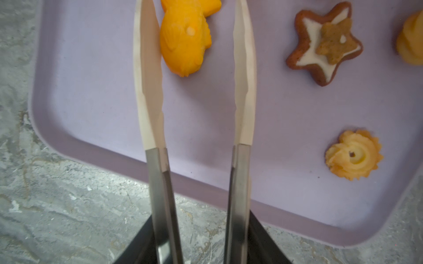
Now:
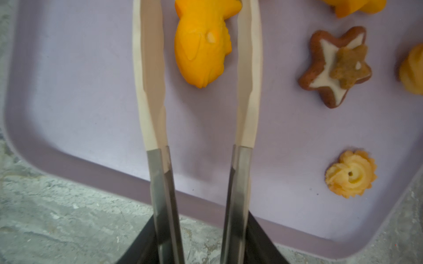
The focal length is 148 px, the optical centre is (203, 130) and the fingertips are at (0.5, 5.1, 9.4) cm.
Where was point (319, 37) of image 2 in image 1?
[301, 17]
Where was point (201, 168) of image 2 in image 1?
[200, 152]
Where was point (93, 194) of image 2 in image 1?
[103, 177]
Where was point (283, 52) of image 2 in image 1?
[269, 35]
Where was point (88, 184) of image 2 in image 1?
[102, 168]
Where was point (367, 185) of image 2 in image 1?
[372, 165]
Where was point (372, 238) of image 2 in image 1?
[384, 224]
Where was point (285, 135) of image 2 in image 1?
[279, 116]
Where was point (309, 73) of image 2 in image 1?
[295, 52]
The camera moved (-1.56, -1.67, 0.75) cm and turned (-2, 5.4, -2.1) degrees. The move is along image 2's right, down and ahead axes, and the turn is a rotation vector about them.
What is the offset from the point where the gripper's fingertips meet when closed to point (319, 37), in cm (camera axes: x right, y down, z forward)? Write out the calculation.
In image 1: (301, 17)
Lens distortion: small
Without the rotation = (301, 17) rotated by (2, -5.4, 2.1) degrees = (288, 19)
Parallax in x = 288 − 319 = -31 px
Pixels from centre = 288 − 203 = 85 px
Depth = (focal length × move right − pixels from centre × move ahead) ÷ parallax = (148 × (-1.56) − 85 × 0.75) ÷ (-31) = (-230.88 − 63.75) ÷ (-31) = -294.63 ÷ (-31) = 9.5 cm
Right of the camera ≈ 7.5 cm
Down from the camera ≈ -5.6 cm
From the fingertips = (right, down, depth) − fingertips = (7.5, -5.6, 9.5) − (0.5, 5.1, 9.4) = (7.0, -10.7, 0.1) cm
Between the fingers? no
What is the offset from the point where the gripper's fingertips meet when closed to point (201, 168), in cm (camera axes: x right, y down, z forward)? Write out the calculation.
In image 1: (200, 152)
Lens distortion: small
Without the rotation = (200, 152) rotated by (2, -5.4, 2.1) degrees = (185, 146)
Parallax in y = 146 − 168 = -22 px
Pixels from centre = 146 − 130 = 16 px
Depth = (focal length × move down − pixels from centre × move ahead) ÷ parallax = (148 × (-1.67) − 16 × 0.75) ÷ (-22) = (-247.16 − 12) ÷ (-22) = -259.16 ÷ (-22) = 11.8 cm
Right of the camera ≈ -0.2 cm
Down from the camera ≈ 2.8 cm
From the fingertips = (right, down, depth) − fingertips = (-0.2, 2.8, 11.8) − (0.5, 5.1, 9.4) = (-0.7, -2.3, 2.4) cm
Between the fingers? no
